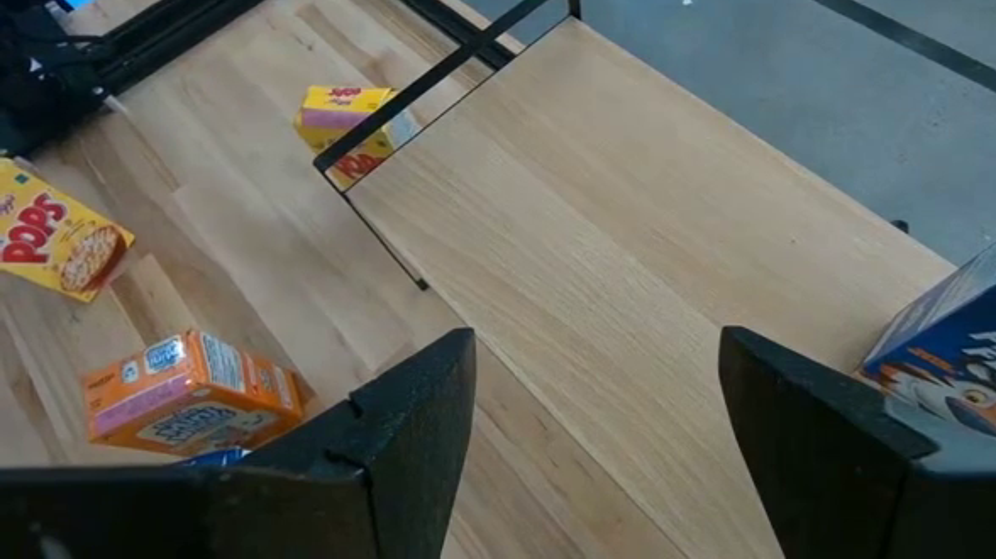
So in this frame, is the gripper off to the left or the right of the blue cereal box near 976,354?
Options: right | left
left
Would the orange box near 190,398 have to move left to line up with the gripper?
Options: No | Yes
No
Thinking about the orange box near 190,398, would the blue cereal box near 976,354 need to go farther away from the camera or closer to the camera to end up in the same spot?
Options: farther | closer
farther
